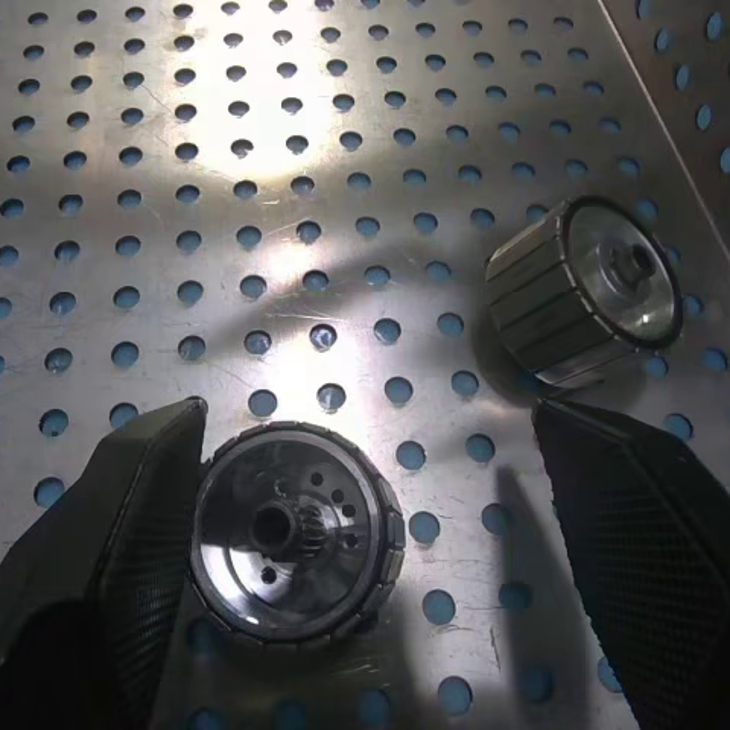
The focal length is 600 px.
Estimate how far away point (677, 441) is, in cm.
7.8
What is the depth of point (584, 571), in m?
0.091
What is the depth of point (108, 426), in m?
0.125
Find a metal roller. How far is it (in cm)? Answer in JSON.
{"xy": [584, 295], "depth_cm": 11.1}
